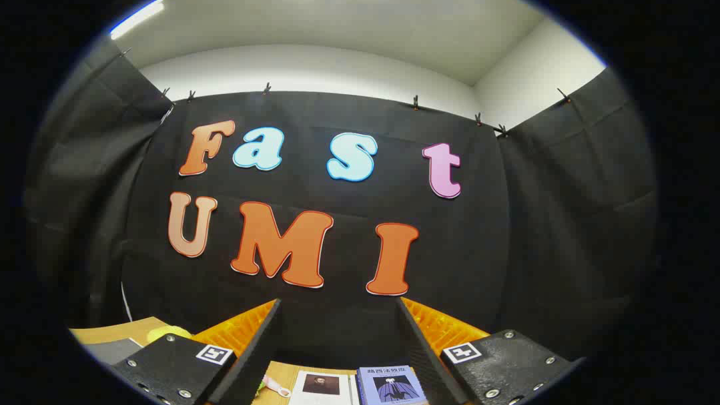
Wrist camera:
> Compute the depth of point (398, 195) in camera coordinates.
Roughly 86.4 centimetres.
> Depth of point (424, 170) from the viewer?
92.0 centimetres, roughly.
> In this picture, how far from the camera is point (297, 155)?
About 85.7 centimetres from the camera.
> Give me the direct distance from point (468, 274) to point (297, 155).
About 91.6 centimetres.
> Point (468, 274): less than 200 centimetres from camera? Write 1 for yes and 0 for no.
1
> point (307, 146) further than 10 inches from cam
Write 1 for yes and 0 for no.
1
